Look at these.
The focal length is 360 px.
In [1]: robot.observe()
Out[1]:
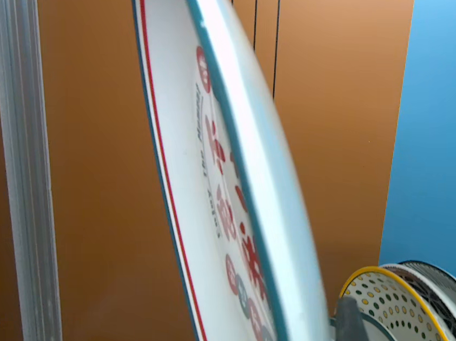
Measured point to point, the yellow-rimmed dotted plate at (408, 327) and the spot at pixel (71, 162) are 63 centimetres apart.
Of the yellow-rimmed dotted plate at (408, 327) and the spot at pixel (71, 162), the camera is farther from the spot at pixel (71, 162).
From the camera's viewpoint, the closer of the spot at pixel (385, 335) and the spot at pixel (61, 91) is the spot at pixel (385, 335).
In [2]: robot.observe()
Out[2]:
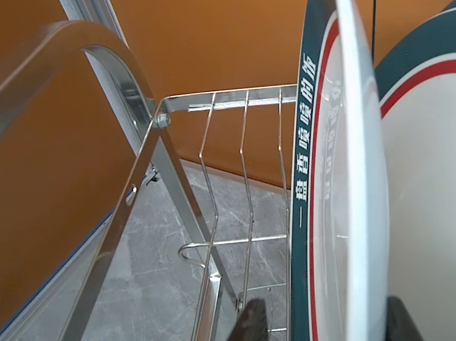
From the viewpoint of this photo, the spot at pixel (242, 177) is 67 centimetres away.
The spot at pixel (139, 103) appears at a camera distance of 25 centimetres.
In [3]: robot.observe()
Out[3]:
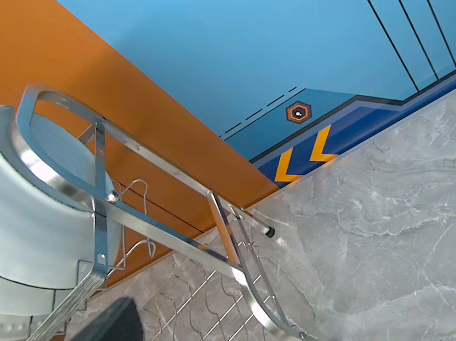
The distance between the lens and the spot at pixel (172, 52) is 54 centimetres.
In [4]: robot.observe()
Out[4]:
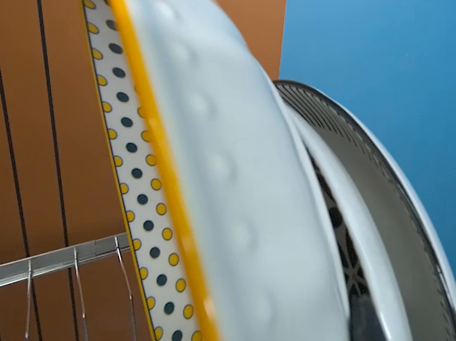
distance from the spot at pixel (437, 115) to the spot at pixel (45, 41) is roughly 40 centimetres
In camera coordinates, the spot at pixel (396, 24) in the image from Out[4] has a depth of 33 centimetres.
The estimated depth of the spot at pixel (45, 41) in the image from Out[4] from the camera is 35 centimetres.
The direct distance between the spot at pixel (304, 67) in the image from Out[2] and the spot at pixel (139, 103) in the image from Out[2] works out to 11 centimetres.
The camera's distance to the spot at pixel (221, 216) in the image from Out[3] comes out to 54 centimetres.
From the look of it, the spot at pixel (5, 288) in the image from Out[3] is 33 centimetres from the camera.
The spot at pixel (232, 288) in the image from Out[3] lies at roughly 68 centimetres from the camera.
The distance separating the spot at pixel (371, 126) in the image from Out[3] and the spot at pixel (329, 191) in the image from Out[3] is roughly 13 centimetres.
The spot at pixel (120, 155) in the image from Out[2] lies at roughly 72 centimetres from the camera.
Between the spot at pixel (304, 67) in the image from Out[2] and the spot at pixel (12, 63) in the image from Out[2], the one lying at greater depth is the spot at pixel (304, 67) in the image from Out[2].
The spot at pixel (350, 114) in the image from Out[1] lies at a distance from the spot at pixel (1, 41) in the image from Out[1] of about 55 centimetres.
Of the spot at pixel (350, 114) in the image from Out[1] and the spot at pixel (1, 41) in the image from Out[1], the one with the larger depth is the spot at pixel (1, 41) in the image from Out[1].
